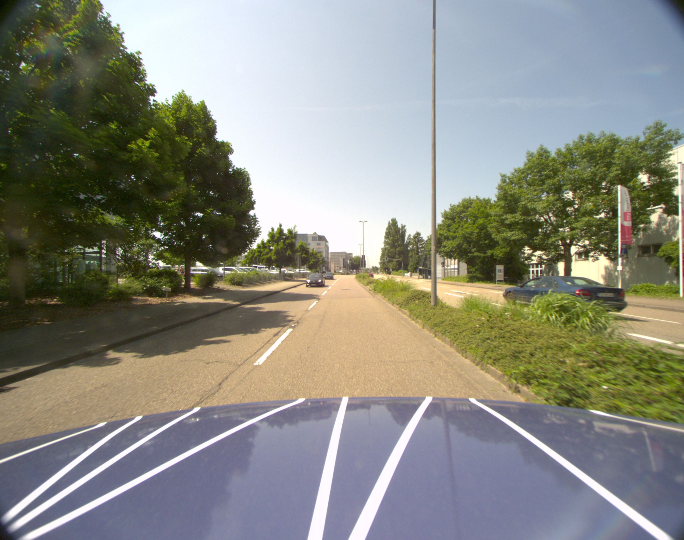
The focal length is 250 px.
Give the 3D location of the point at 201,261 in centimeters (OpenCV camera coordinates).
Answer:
(-871, -51, 1547)

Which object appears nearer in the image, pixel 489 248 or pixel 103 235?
pixel 103 235

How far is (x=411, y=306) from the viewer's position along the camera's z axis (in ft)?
29.1

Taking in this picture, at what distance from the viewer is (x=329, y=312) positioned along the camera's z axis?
10.3m

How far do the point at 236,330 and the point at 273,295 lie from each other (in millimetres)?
9701

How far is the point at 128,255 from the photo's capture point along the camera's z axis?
46.6ft

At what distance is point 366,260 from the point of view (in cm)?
4360

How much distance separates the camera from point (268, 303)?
43.6 feet

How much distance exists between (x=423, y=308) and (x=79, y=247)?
10.5 metres

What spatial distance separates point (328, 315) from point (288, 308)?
2.77 meters

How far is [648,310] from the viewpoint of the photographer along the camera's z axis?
6.52 meters

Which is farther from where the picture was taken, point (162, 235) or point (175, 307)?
point (162, 235)

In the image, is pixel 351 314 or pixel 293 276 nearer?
pixel 351 314

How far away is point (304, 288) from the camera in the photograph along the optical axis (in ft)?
75.3

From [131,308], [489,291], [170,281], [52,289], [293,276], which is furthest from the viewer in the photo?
[293,276]

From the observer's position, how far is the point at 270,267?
3514cm

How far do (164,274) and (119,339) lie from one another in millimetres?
10425

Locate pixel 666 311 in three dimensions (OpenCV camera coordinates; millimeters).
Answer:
(8740, 1119, 6493)

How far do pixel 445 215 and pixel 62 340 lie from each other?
169ft

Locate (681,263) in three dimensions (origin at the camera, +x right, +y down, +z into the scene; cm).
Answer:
(2019, -37, 1439)

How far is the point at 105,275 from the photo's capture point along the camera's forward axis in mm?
14480

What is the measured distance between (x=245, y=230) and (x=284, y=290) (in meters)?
7.11

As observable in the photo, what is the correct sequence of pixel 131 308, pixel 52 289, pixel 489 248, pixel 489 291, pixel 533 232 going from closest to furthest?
pixel 131 308, pixel 52 289, pixel 489 291, pixel 533 232, pixel 489 248
